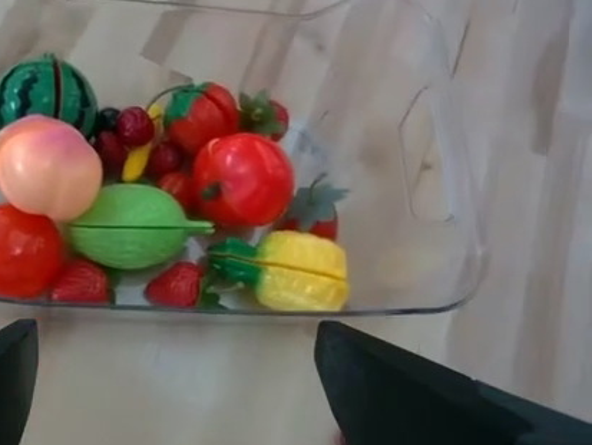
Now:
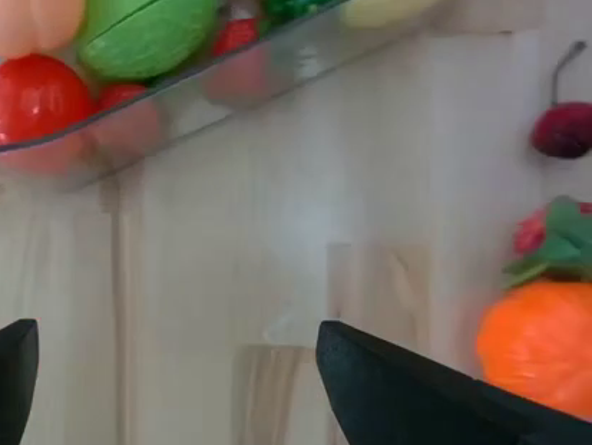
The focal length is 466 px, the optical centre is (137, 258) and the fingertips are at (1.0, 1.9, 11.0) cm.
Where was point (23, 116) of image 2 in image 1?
[5, 250]
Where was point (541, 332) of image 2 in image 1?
out of view
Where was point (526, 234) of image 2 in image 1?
out of view
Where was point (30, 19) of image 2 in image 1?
[53, 199]
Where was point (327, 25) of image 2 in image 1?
[247, 297]
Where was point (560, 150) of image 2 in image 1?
out of view
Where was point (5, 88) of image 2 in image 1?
[1, 221]
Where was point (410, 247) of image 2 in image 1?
out of view
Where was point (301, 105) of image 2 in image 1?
[207, 338]
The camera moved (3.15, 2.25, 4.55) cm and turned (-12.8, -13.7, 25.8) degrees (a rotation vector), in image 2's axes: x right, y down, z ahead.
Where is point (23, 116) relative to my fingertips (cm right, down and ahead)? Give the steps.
Match in image 1: (5, 250)
Lens distortion: small
Corrected for the turn = (5, 250) rotated by (12.8, 13.7, -25.8) degrees = (102, 182)
Disparity in x = 102 - 23 = 79 px
Pixels from centre = 102 - 137 = -35 px
Depth = (focal length * move right - pixels from centre * move ahead) / disparity = (466 * 3.15 - (-35) * 4.55) / 79 = (1467.9 - (-159.25)) / 79 = 1627.15 / 79 = 20.6 cm
Right of the camera = (x - centre x) * depth / focal length = (23 - 137) * 20.6 / 466 = -5.0 cm
Down from the camera = (y - centre y) * depth / focal length = (116 - 258) * 20.6 / 466 = -6.3 cm
Offset = (right, down, depth) - fingertips = (-5.0, -6.3, 20.6) - (1.0, 1.9, 11.0) = (-6.0, -8.2, 9.6) cm
Between the fingers? no
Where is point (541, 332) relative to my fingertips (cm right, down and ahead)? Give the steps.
Match in image 1: out of view, so can't triangulate
Depth: about 16.7 cm
Right of the camera: about 14.7 cm
Down from the camera: about 2.7 cm
Offset = (right, down, depth) - fingertips = (14.7, 2.7, 16.7) - (1.0, 1.9, 11.0) = (13.7, 0.8, 5.7) cm
Between the fingers? no
